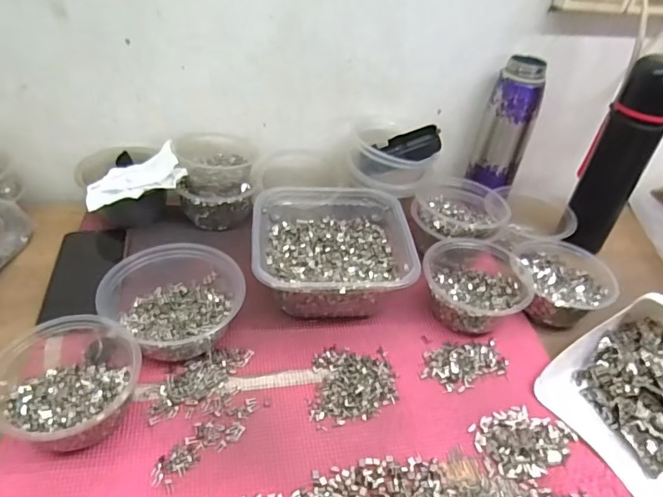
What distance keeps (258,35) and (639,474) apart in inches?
24.11

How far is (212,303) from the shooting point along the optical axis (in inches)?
20.63

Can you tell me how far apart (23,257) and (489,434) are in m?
0.555

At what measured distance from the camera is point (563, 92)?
2.358ft

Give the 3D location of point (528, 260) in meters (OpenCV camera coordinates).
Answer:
(0.239, 0.015, 0.603)

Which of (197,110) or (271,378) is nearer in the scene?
(271,378)

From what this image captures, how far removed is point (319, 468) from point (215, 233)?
1.120ft

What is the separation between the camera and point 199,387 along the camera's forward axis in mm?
466

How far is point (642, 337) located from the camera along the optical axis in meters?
0.511

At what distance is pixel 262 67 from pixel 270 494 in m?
0.489

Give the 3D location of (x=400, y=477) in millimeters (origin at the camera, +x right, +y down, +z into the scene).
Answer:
(58, 192, 417)

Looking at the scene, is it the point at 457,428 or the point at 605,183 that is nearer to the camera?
the point at 457,428

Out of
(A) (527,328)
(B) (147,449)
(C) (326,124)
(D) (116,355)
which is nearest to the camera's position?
(B) (147,449)

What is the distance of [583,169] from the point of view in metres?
0.648

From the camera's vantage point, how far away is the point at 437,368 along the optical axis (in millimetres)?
504

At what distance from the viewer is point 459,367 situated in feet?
1.660

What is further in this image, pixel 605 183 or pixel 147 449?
pixel 605 183

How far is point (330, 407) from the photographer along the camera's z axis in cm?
46.1

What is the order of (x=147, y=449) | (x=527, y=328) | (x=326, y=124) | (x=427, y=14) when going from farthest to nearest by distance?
1. (x=326, y=124)
2. (x=427, y=14)
3. (x=527, y=328)
4. (x=147, y=449)

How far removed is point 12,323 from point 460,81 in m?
0.615

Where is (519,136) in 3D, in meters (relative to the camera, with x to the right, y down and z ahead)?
(0.254, -0.152, 0.673)

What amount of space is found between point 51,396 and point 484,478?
1.203ft

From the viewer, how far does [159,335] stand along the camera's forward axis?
0.471m
